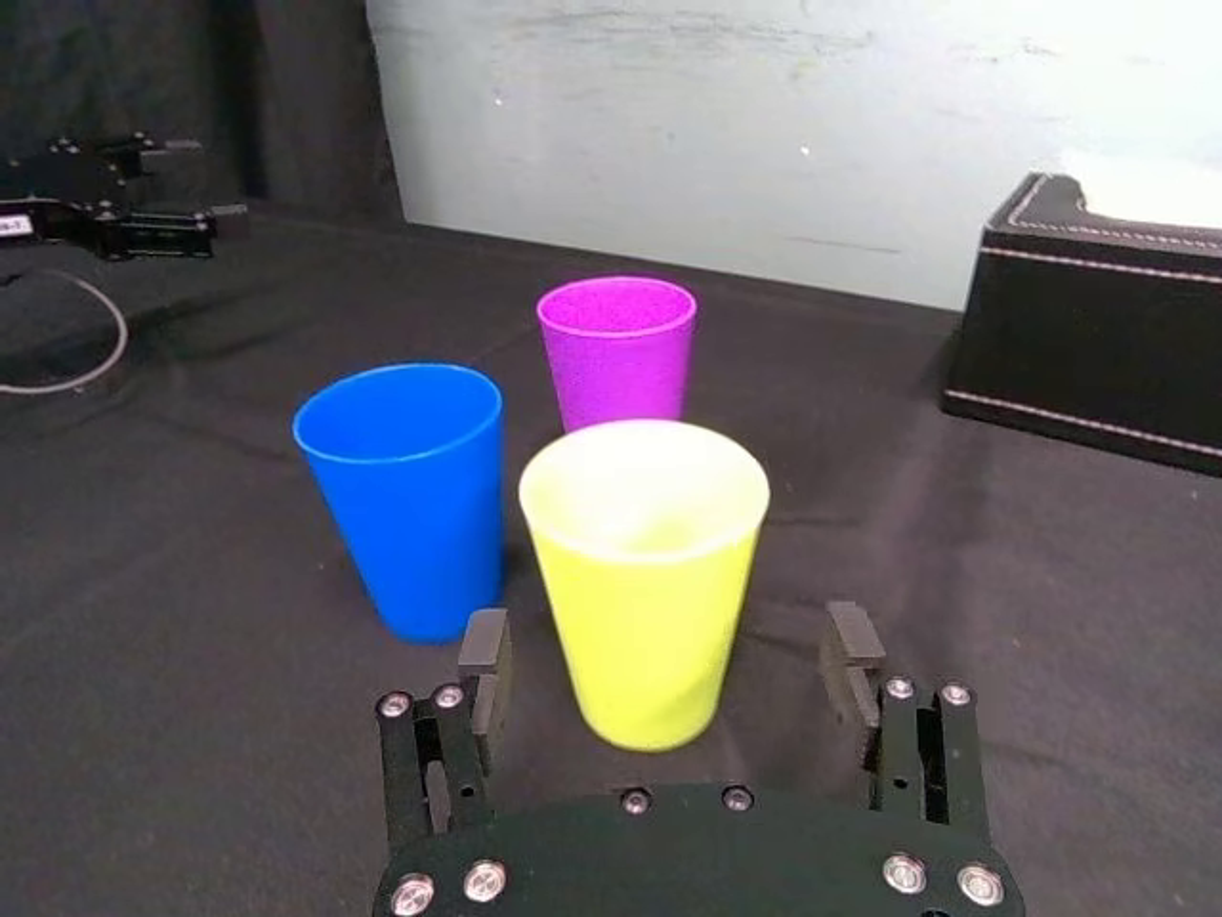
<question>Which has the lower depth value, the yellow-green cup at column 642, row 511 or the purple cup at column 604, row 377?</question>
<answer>The nearer one is the yellow-green cup.</answer>
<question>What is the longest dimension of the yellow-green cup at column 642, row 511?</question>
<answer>About 0.091 metres.</answer>
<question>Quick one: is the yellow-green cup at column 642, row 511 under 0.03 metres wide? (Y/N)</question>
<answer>N</answer>
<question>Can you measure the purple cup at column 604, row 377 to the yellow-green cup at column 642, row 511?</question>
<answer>Somewhere around 0.077 metres.</answer>
